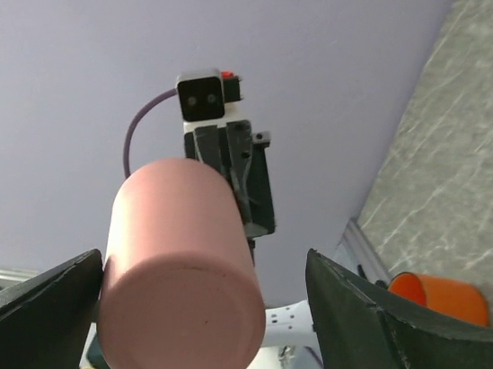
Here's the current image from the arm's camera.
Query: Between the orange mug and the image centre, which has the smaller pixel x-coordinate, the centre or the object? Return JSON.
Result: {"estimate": "the centre"}
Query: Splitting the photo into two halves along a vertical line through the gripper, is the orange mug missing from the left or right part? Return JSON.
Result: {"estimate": "left"}
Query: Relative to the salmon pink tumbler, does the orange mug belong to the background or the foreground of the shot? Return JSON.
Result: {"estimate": "the background"}
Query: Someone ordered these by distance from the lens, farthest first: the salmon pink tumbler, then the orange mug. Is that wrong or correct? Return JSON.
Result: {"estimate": "wrong"}
